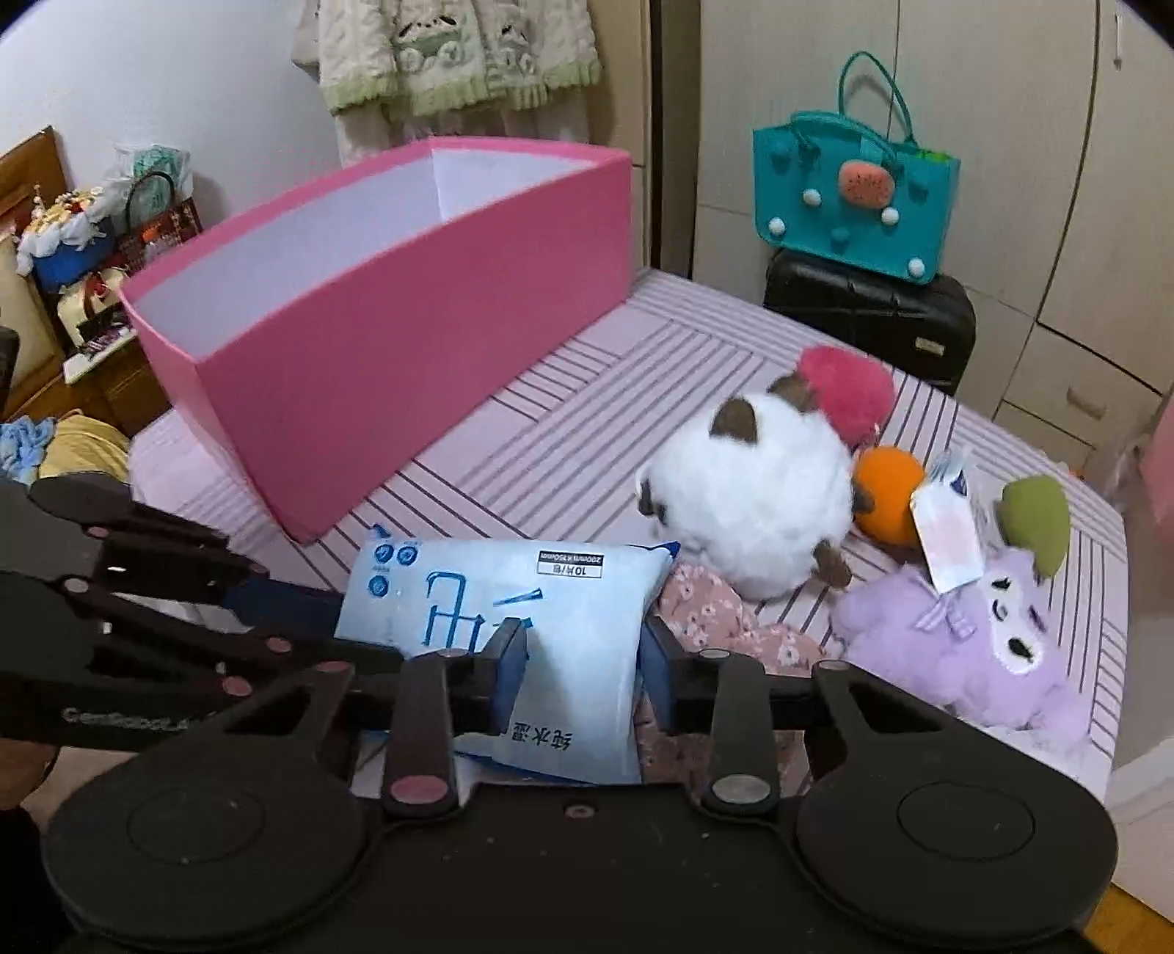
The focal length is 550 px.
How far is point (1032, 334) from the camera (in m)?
0.697
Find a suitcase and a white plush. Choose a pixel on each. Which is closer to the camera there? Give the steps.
Suitcase: at (919, 329), depth ≈ 65.9 cm
White plush: at (756, 508), depth ≈ 17.4 cm
Comparison: 17.4 < 65.9
Closer: white plush
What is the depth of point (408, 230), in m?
0.397
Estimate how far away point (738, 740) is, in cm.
7.0
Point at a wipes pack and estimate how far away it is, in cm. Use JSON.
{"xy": [417, 597], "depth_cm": 17.0}
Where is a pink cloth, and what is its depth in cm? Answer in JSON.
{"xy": [703, 610], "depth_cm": 16.5}
